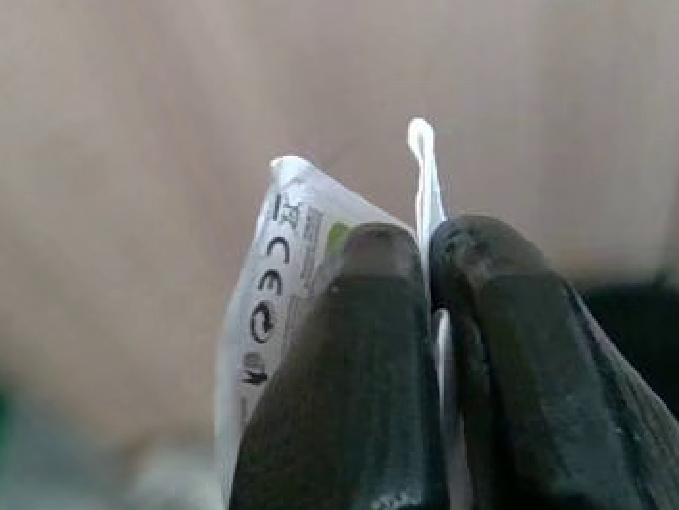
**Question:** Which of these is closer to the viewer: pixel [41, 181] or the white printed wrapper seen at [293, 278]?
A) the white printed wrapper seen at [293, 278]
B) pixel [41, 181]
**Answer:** A) the white printed wrapper seen at [293, 278]

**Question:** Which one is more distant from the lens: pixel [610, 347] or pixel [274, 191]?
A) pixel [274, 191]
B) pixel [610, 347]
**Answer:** A) pixel [274, 191]

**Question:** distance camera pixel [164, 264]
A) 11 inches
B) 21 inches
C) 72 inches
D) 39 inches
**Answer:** B) 21 inches

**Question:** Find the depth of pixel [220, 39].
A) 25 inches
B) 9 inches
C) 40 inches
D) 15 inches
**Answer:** D) 15 inches

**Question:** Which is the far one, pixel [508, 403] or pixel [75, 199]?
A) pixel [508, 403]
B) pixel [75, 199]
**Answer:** B) pixel [75, 199]

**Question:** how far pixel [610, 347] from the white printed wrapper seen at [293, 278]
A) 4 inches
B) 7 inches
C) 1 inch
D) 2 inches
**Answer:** D) 2 inches

